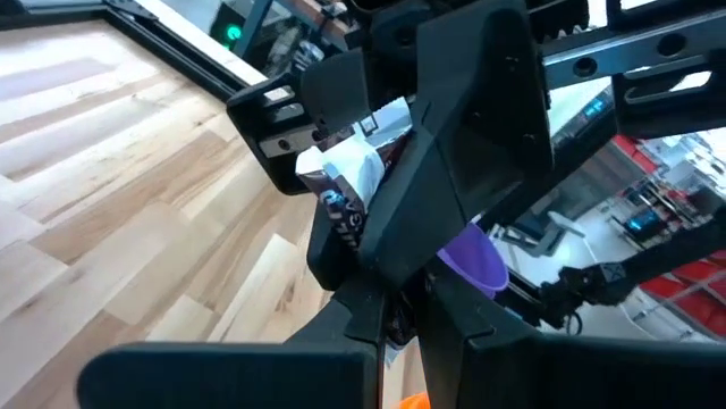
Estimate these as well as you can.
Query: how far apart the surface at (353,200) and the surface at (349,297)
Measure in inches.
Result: 1.0 in
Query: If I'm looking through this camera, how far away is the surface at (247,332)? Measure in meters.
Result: 0.368 m
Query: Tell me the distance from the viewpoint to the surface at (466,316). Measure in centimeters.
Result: 6.9 cm
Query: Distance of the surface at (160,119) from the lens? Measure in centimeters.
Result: 50.1 cm
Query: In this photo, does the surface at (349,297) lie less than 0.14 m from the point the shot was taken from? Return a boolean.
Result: true
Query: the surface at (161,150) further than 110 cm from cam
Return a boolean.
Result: false
